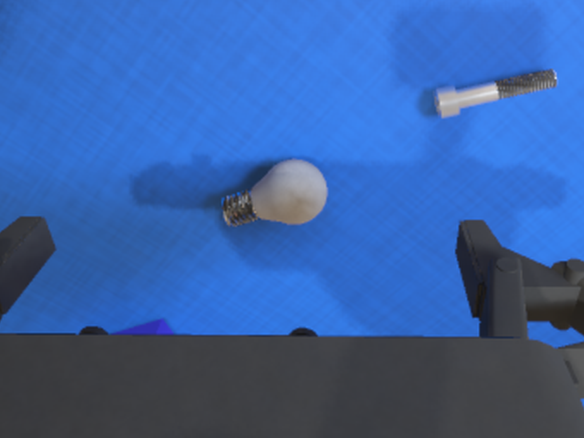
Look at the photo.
The surface at x=52, y=81 appears at a camera distance of 8.6 inches.
Between the bolt @ x=490, y=91 and the surface at x=444, y=184, the nearer to the camera turns out to be the bolt @ x=490, y=91.
The range from the camera to the bulb @ x=279, y=196 is 8.2 inches.
The z-distance from the camera to the surface at x=306, y=64 is 8.0 inches.
The surface at x=86, y=7 has a depth from the camera of 7.9 inches.
Measured from the camera, the surface at x=569, y=172 is 8.5 inches away.
Measured from the camera, the surface at x=265, y=153 is 8.9 inches away.
